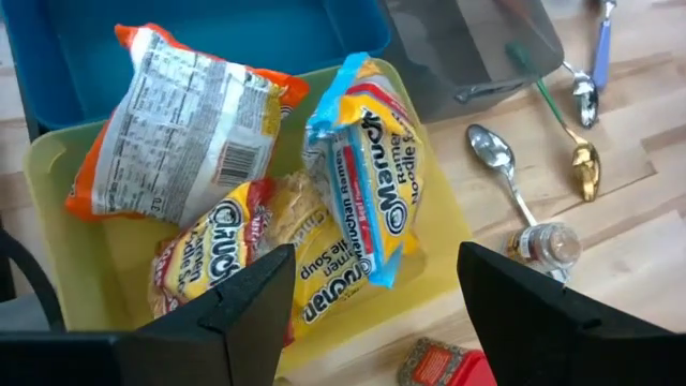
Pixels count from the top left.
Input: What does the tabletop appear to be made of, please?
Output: The tabletop appears to be made of light-coloured wood, or a surface with a wood-look finish.
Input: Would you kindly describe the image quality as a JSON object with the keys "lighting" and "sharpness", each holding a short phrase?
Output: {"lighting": "bright enough to see the objects clearly", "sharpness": "slightly soft, but large print is readable"}
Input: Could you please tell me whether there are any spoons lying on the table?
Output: Yes, there are spoons lying on the table to the right of the bins.
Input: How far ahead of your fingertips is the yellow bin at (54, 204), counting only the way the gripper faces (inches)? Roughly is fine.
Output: 4 inches
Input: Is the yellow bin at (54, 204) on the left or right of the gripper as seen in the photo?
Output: left
